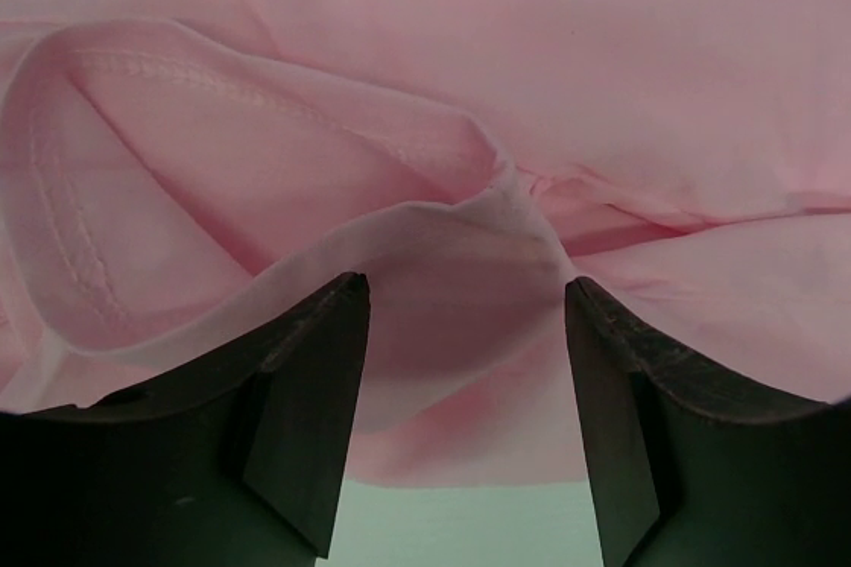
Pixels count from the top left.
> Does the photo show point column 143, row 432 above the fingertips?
No.
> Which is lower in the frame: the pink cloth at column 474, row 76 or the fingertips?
The fingertips.
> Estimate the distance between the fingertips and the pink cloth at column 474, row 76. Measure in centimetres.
Roughly 6.2 cm.
